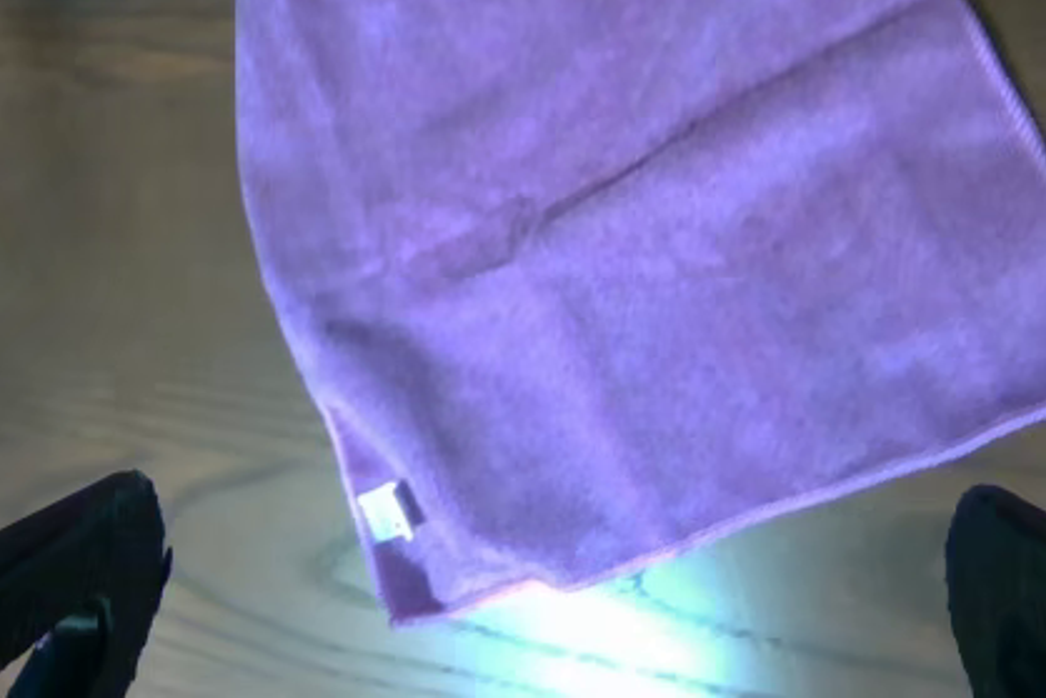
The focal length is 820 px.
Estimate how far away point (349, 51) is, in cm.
34.4
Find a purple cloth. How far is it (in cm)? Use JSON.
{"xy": [686, 281], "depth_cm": 29.4}
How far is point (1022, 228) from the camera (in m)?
0.256
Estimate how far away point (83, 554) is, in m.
0.080
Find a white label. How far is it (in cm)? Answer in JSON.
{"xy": [386, 514], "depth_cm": 33.9}
